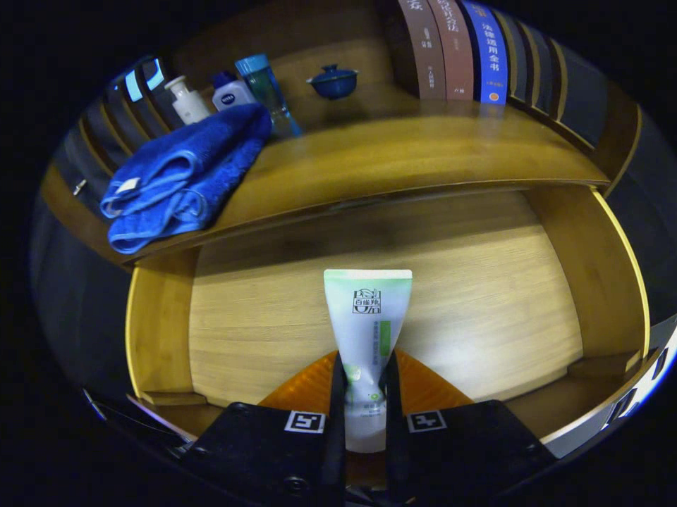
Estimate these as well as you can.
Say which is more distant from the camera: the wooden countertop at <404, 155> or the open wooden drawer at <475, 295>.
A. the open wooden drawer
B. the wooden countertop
A

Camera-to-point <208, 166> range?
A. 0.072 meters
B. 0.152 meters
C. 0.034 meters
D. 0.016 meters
B

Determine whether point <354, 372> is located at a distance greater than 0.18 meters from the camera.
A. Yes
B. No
B

